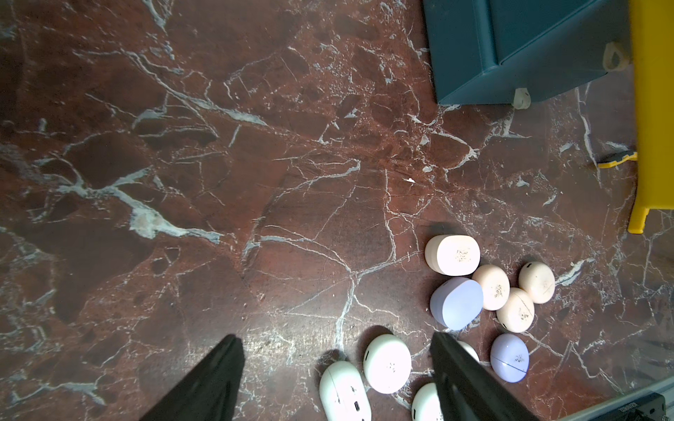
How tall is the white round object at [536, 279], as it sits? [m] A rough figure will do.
0.02 metres
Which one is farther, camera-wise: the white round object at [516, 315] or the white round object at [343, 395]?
the white round object at [516, 315]
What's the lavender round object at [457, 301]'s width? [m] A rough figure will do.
0.06 metres
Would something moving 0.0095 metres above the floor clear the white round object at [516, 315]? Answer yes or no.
no
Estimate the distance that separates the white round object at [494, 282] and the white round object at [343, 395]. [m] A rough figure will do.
0.20 metres
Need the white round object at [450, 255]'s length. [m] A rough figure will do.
0.06 metres
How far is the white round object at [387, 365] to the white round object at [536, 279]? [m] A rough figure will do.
0.22 metres
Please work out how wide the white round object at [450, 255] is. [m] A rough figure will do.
0.04 metres
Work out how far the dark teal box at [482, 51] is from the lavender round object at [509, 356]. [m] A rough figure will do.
0.31 metres
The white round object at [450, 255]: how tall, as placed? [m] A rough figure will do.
0.03 metres
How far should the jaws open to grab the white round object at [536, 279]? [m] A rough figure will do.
0.05 metres
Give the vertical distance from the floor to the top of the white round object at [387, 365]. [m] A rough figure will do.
0.02 metres
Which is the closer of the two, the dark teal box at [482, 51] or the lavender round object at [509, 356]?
the dark teal box
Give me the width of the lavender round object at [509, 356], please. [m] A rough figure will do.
0.05 metres
